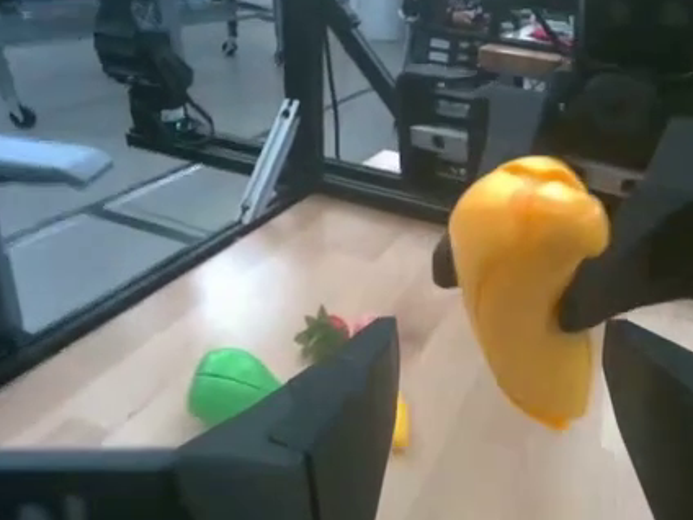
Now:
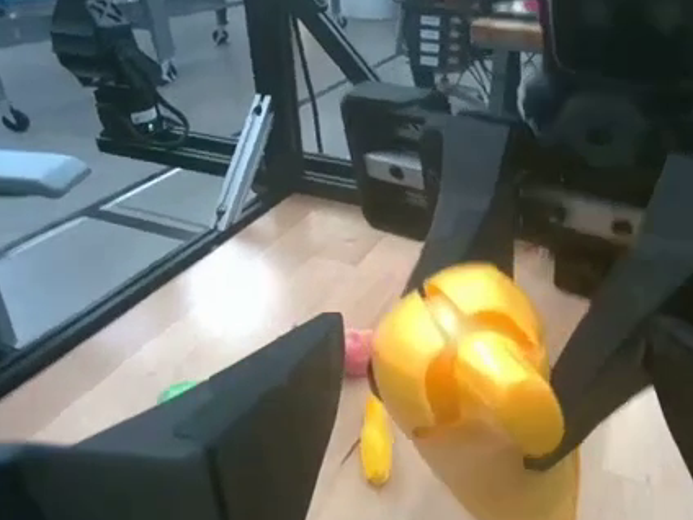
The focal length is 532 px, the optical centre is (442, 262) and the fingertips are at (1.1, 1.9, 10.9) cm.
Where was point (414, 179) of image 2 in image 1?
[453, 147]
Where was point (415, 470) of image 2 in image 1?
[428, 429]
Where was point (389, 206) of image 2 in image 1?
[427, 177]
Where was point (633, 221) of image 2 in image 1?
[636, 180]
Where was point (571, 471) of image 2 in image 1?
[585, 353]
